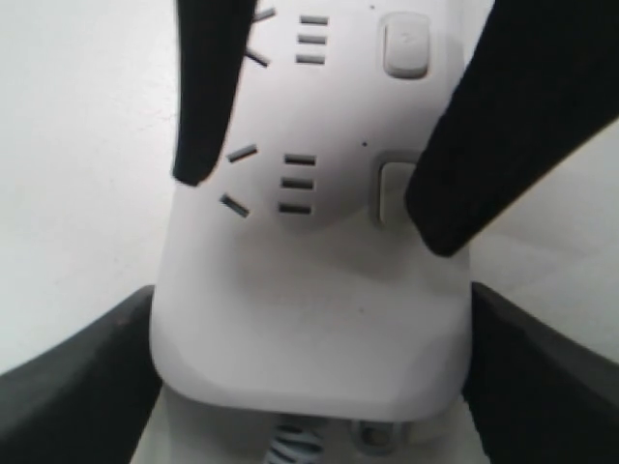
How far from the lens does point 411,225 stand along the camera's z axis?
0.106 m

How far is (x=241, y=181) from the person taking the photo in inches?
4.31

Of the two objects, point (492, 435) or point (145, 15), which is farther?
point (145, 15)

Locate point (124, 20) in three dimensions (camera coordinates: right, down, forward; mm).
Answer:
(-64, -66, 167)

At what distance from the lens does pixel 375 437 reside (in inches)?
4.52

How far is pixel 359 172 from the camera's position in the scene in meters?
0.110

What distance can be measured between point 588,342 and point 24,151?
6.89 inches

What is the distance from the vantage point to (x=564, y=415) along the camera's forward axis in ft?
0.242

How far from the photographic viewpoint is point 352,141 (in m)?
0.113

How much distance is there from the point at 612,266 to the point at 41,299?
6.46 inches

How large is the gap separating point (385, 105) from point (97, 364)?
83 millimetres

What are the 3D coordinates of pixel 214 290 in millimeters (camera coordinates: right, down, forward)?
(-20, 17, 100)

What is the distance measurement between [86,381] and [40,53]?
0.414 feet

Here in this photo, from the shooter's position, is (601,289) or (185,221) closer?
(185,221)

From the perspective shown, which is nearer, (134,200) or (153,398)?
(153,398)

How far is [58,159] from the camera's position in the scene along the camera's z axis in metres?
0.148

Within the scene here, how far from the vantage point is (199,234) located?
0.344 ft

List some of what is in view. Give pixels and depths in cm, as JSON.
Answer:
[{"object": "power strip", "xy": [309, 289], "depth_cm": 10.0}]
